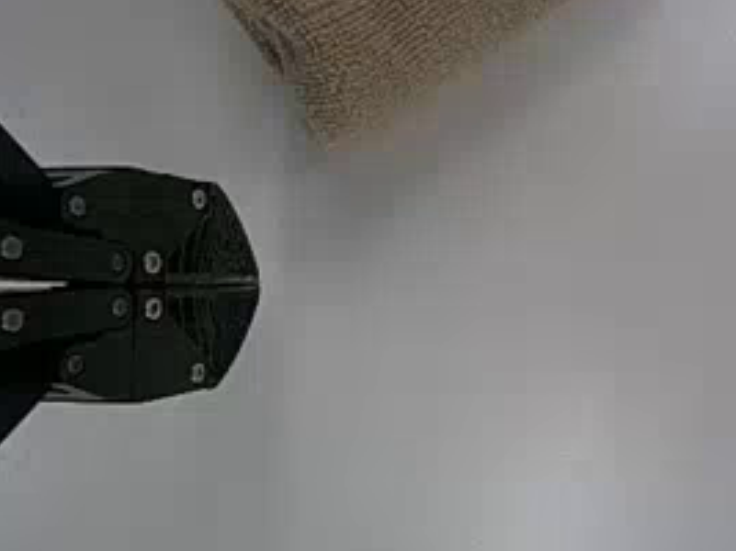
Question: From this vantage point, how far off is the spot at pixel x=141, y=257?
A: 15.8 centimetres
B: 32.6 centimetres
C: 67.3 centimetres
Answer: A: 15.8 centimetres

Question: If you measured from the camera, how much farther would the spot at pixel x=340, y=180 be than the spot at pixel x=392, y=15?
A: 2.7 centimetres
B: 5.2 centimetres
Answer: B: 5.2 centimetres

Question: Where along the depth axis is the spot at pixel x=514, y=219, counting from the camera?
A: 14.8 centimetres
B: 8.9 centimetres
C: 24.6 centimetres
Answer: C: 24.6 centimetres

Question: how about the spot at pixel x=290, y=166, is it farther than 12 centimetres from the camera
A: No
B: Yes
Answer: B: Yes

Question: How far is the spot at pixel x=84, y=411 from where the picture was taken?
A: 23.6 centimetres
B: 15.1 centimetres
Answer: A: 23.6 centimetres

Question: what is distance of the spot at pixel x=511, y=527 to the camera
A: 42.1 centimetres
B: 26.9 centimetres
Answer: B: 26.9 centimetres

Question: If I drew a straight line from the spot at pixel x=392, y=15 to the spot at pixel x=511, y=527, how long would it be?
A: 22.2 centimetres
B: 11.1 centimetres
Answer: A: 22.2 centimetres

